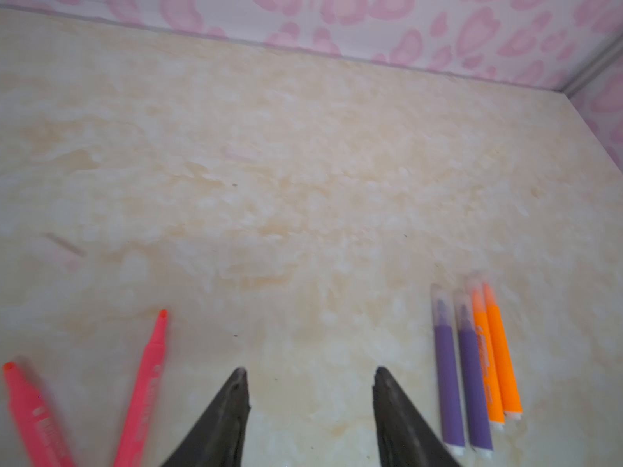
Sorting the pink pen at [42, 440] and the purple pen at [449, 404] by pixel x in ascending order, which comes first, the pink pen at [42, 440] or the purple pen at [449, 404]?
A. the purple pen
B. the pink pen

B.

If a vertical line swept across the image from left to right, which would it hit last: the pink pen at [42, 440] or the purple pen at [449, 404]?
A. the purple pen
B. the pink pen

A.

